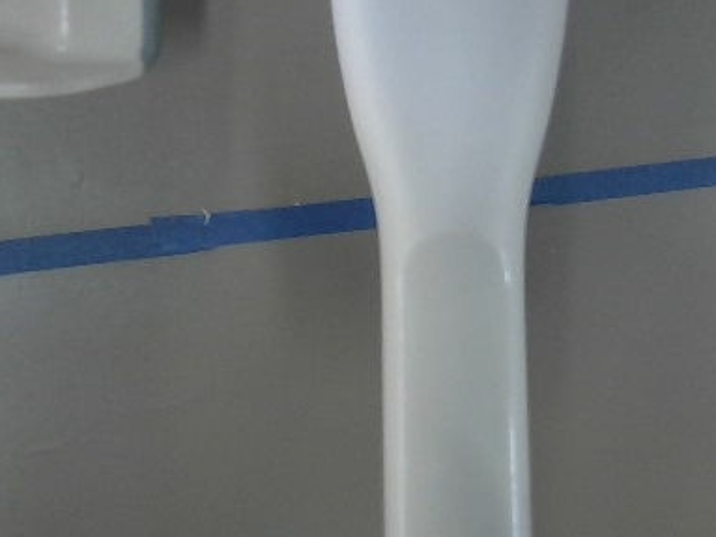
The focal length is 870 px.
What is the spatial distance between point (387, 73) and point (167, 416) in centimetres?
16.5

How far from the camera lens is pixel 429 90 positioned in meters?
0.136

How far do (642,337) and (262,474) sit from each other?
5.40 inches

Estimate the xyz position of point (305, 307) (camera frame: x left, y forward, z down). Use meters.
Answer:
(0.016, 0.269, 0.012)

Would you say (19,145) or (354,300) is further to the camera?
(354,300)

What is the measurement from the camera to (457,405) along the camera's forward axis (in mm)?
133

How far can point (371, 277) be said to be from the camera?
0.271m

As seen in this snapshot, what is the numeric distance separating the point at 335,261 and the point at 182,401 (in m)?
0.064

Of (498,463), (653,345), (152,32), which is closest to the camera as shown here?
(498,463)

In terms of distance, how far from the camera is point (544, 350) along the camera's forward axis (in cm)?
29.1

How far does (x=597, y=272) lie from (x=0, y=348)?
0.614 ft

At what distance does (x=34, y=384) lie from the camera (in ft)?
0.845

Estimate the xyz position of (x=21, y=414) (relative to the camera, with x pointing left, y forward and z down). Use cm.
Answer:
(9.9, 25.9, 4.3)

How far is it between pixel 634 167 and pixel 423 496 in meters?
0.182

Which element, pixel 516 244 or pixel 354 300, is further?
pixel 354 300

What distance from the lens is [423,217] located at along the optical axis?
5.37 inches

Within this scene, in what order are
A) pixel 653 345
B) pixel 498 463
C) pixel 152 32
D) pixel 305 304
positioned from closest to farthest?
1. pixel 498 463
2. pixel 152 32
3. pixel 305 304
4. pixel 653 345

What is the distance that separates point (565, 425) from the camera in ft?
0.985

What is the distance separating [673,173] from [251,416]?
0.159m

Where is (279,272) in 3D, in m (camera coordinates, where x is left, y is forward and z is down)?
(0.024, 0.265, 0.001)

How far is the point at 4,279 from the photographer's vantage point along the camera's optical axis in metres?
0.248

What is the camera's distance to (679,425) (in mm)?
310

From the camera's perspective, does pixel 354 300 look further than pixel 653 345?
No
